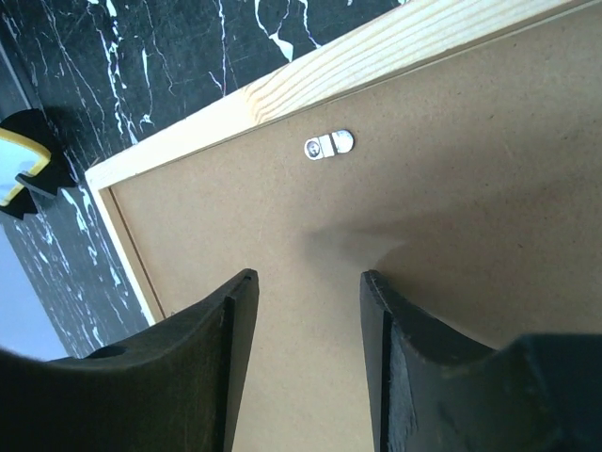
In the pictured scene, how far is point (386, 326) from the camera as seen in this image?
91 millimetres

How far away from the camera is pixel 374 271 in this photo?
0.471ft

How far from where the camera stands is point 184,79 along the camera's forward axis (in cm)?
20.3

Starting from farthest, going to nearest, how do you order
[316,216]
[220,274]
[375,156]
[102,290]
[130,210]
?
[102,290]
[130,210]
[220,274]
[316,216]
[375,156]

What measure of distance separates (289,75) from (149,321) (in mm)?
245

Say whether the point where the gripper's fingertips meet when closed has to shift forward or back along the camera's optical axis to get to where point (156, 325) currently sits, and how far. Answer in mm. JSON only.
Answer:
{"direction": "back", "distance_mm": 55}

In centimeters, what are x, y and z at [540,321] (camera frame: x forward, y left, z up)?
(11.2, -6.9, -2.7)

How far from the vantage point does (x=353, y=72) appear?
0.376ft

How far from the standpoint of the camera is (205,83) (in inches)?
7.62

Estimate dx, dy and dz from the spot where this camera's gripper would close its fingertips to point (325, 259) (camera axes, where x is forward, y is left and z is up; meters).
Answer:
(0.016, -0.008, 0.006)

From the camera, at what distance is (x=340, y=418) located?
19.9 cm

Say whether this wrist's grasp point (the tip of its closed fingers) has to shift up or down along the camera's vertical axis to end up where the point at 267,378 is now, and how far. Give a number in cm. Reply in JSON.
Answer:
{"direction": "down", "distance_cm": 6.8}

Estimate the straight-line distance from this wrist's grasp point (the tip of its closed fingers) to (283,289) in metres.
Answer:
0.05

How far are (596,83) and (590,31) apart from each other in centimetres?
1.1

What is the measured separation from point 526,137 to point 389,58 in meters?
0.04

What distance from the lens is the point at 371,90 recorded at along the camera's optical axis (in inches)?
4.92

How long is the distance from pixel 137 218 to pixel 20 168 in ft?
0.44

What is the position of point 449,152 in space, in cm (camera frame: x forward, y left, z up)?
(11.4, -4.2, 2.1)

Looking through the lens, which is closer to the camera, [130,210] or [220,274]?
[220,274]

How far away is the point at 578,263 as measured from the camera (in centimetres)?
10.0

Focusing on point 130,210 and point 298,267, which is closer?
point 298,267

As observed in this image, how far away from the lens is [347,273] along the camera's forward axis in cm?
15.9

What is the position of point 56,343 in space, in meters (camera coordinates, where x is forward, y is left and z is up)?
(0.754, 0.437, -0.210)

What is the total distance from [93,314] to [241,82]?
1.405 ft

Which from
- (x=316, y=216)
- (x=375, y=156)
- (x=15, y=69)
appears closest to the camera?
(x=375, y=156)

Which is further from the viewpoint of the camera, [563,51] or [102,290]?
[102,290]
